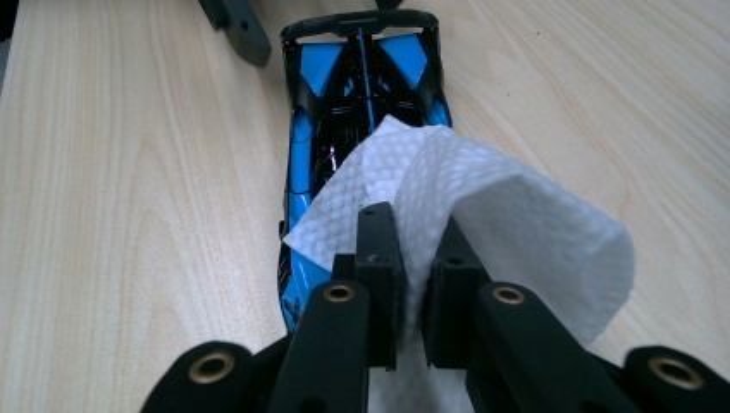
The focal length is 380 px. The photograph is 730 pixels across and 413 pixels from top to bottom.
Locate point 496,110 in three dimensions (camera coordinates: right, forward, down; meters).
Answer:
(0.062, 0.177, -0.045)

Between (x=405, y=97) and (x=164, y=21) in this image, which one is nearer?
(x=405, y=97)

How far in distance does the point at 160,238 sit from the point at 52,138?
0.09 m

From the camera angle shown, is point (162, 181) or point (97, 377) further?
point (162, 181)

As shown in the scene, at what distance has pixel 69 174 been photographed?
0.17 metres

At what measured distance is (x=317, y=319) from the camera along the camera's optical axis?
0.06 m

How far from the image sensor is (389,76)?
155 mm

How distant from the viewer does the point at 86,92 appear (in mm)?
194

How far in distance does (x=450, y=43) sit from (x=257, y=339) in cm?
17.7

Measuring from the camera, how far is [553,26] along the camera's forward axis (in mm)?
210

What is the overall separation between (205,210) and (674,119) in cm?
21.1

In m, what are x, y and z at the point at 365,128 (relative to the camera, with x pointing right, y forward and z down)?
(0.001, 0.148, -0.031)

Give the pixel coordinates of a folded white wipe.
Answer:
[507, 224]

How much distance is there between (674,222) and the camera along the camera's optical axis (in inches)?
5.58

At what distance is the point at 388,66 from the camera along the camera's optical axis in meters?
0.16

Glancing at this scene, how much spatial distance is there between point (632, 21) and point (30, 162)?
1.044 ft

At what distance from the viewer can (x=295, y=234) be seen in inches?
3.97

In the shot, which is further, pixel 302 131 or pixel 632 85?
pixel 632 85
